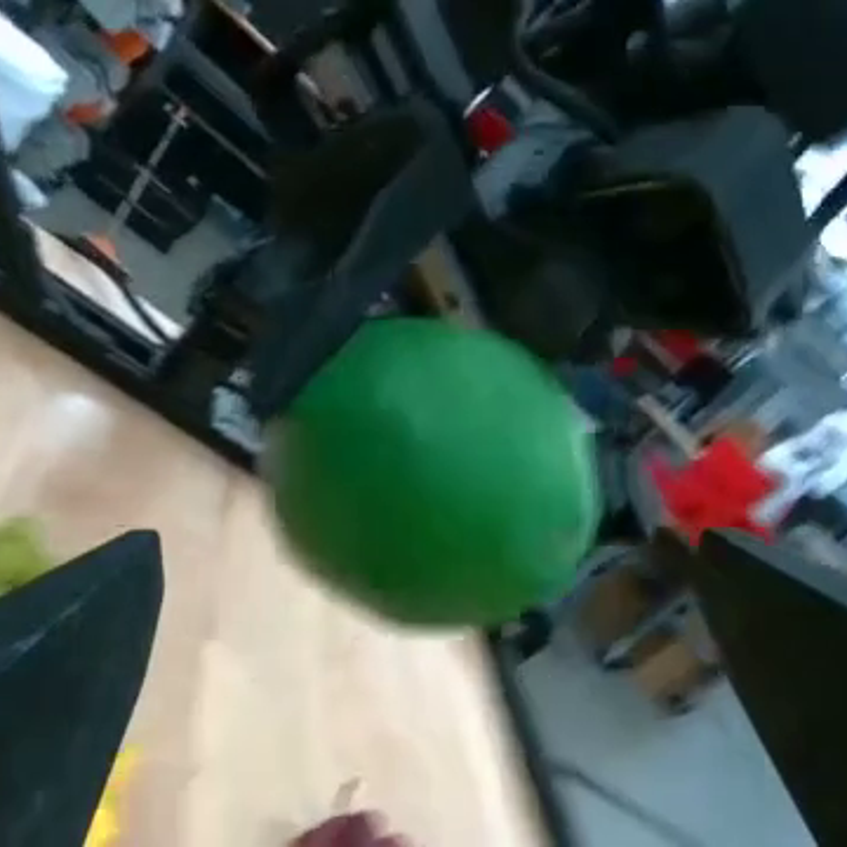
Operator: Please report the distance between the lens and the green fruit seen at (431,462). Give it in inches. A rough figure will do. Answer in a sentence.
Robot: In camera coordinates, the green fruit seen at (431,462) has a depth of 6 in.
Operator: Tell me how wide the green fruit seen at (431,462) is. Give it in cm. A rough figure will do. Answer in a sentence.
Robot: The green fruit seen at (431,462) has a width of 7 cm.
